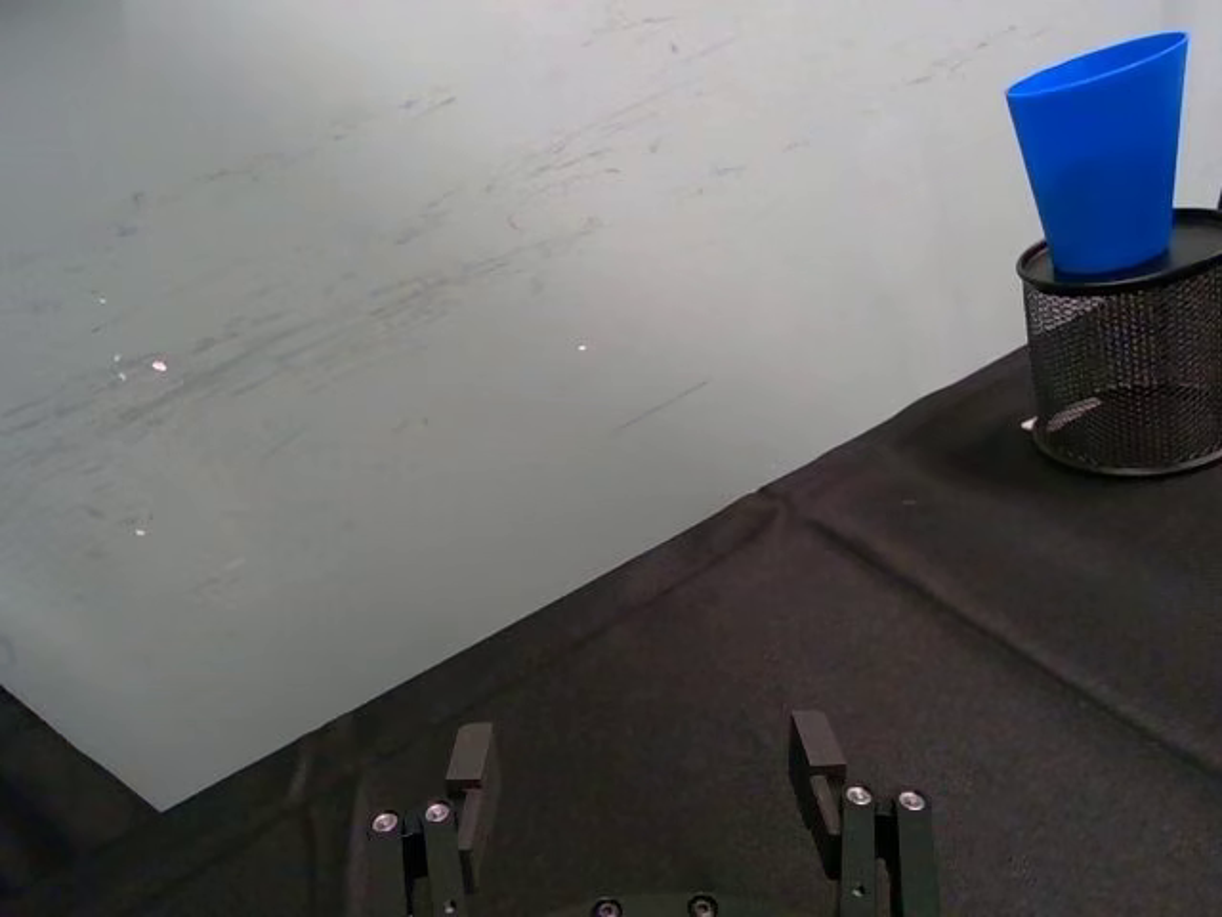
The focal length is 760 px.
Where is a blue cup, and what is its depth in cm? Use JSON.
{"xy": [1096, 115], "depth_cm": 28.7}
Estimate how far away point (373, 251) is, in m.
0.618
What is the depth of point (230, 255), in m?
0.584
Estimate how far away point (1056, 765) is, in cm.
23.5
